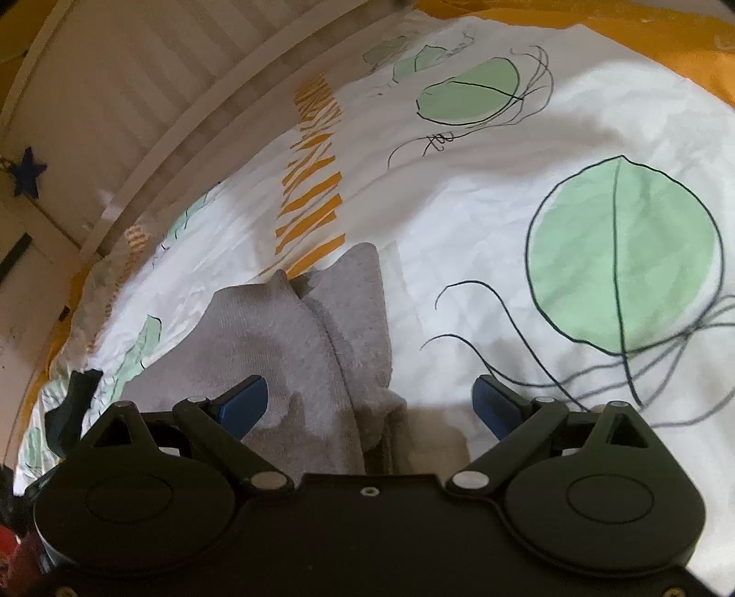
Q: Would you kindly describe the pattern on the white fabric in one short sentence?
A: It has green rounded shapes with thin dark outlines and trailing lines, along with bands of orange stripes.
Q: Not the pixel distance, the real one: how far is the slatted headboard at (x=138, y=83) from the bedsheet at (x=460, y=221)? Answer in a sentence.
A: It's about 47.8 inches.
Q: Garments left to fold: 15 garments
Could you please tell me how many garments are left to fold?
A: 15 garments
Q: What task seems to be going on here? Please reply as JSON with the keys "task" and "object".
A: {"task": "handling or folding a piece of cloth on a bed", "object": "grey cloth"}
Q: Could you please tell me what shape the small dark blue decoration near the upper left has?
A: A five-pointed star
